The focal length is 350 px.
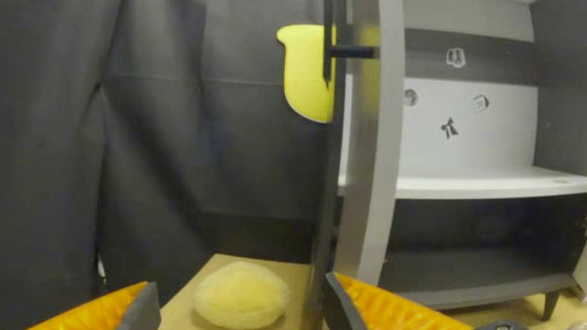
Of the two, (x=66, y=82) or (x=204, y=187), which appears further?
(x=204, y=187)

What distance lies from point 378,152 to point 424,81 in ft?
2.03

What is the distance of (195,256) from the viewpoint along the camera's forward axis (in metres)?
1.06

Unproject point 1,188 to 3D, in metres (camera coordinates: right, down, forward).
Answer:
(-0.669, 0.098, 0.592)

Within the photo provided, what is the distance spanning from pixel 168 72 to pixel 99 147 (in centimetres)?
34.1

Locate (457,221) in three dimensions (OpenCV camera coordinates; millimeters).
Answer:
(375, 158, 715)

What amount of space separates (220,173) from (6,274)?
705mm

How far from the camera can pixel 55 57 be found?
711 mm

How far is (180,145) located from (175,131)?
0.05 meters

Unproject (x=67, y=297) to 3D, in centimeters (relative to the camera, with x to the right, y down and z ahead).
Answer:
(-62.9, 48.1, 78.7)

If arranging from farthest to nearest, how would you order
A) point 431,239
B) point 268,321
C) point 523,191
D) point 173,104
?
point 173,104 > point 431,239 > point 268,321 > point 523,191

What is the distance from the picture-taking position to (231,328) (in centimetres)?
62.5

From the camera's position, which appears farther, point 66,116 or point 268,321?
point 66,116

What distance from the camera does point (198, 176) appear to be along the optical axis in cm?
102.2

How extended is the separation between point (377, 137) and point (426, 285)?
1.435 ft

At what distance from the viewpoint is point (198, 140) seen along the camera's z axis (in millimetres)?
1003

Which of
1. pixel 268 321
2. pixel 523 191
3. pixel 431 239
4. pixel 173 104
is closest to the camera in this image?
pixel 523 191

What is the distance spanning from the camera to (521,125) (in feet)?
2.45

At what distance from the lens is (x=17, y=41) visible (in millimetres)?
578

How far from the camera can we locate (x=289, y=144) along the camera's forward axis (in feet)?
3.29

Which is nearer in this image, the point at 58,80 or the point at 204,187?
the point at 58,80

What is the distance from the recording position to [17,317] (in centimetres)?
60.2

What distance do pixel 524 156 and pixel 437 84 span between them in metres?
0.34
